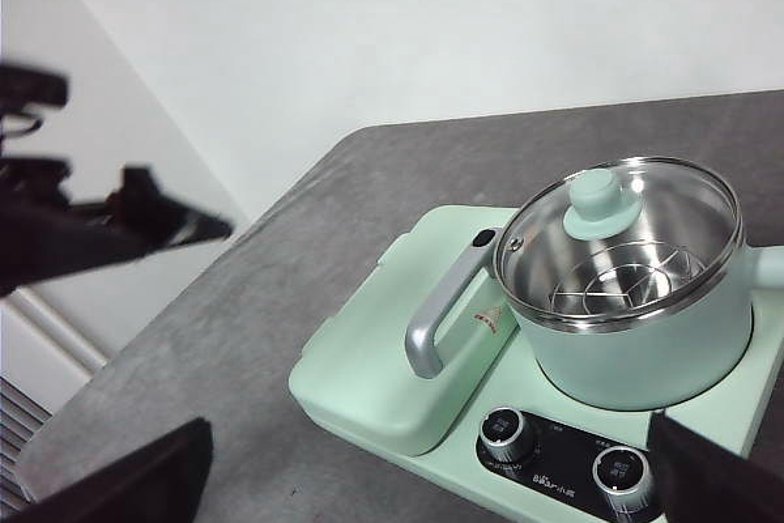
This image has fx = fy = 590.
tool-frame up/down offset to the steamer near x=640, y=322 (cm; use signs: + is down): 6.6
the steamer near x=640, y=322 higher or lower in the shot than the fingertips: higher
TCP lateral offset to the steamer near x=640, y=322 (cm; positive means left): -12.1
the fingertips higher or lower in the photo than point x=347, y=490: higher
